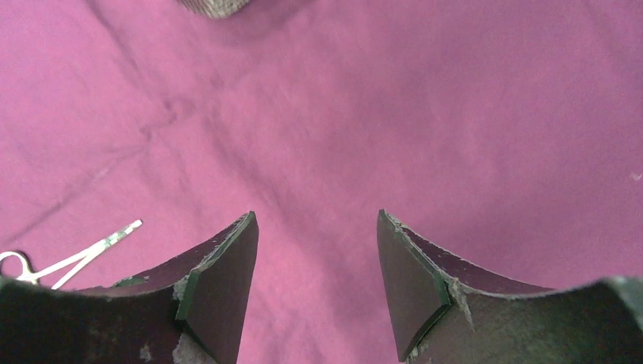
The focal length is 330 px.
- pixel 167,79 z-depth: 0.235 m
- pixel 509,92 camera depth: 0.213 m
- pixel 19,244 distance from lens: 0.252 m
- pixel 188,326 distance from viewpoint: 0.071 m
